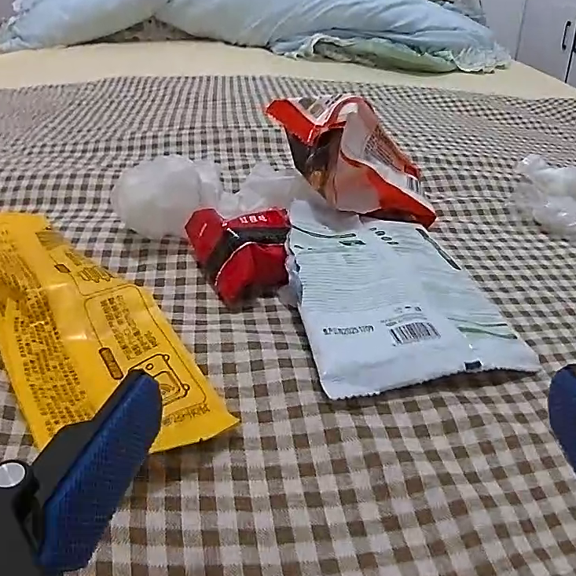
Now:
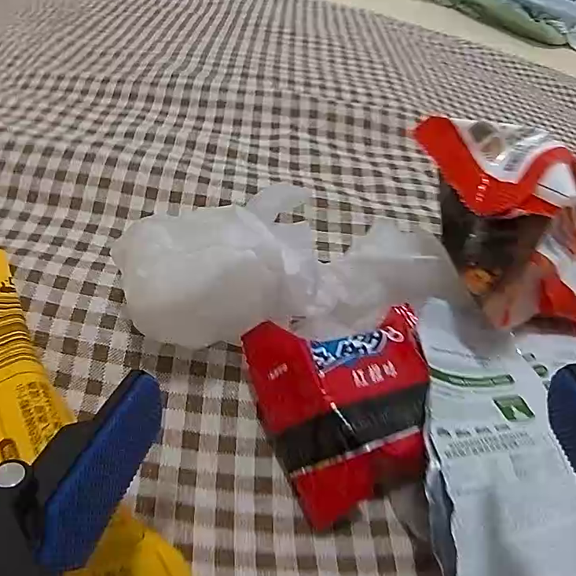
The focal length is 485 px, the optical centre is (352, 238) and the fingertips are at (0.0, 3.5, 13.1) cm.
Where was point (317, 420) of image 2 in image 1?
[222, 241]
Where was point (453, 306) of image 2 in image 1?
[311, 203]
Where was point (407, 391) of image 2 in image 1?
[273, 228]
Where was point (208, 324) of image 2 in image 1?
[164, 213]
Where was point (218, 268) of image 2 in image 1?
[164, 177]
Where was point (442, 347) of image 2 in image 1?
[304, 222]
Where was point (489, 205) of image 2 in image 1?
[312, 136]
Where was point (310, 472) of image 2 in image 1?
[221, 271]
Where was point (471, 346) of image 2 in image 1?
[325, 223]
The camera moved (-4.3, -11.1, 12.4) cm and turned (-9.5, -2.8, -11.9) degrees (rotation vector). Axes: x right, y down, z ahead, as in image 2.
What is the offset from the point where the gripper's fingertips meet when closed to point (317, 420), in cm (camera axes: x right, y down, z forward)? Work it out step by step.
Match in image 1: (222, 241)
Lens distortion: small
Without the rotation = (222, 241) rotated by (9.5, 2.8, 11.9) degrees = (256, 136)
Disparity in y = 136 - 420 = -284 px
Pixels from centre = 136 - 238 = -102 px
Depth = (focal length · move down - pixels from centre · move ahead) / disparity = (485 · (-11.1) - (-102) · 12.4) / (-284) = (-5383.5 - (-1264.8)) / (-284) = -4118.7 / (-284) = 14.5 cm
Right of the camera ≈ -1.1 cm
Down from the camera ≈ 5.7 cm
Offset = (right, down, depth) - fingertips = (-1.1, 5.7, 14.5) - (0.0, 3.5, 13.1) = (-1.1, 2.2, 1.4) cm
Between the fingers? no
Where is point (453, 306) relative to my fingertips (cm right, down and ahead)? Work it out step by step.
Match in image 1: (311, 203)
Lens distortion: small
Without the rotation = (311, 203) rotated by (9.5, 2.8, 11.9) degrees = (351, 116)
Disparity in y = 116 - 306 = -190 px
Pixels from centre = 116 - 238 = -122 px
Depth = (focal length · move down - pixels from centre · move ahead) / disparity = (485 · (-11.1) - (-122) · 12.4) / (-190) = (-5383.5 - (-1512.8)) / (-190) = -3870.7 / (-190) = 20.4 cm
Right of the camera ≈ 4.4 cm
Down from the camera ≈ 2.9 cm
Offset = (right, down, depth) - fingertips = (4.4, 2.9, 20.4) - (0.0, 3.5, 13.1) = (4.4, -0.6, 7.3) cm
Between the fingers? no
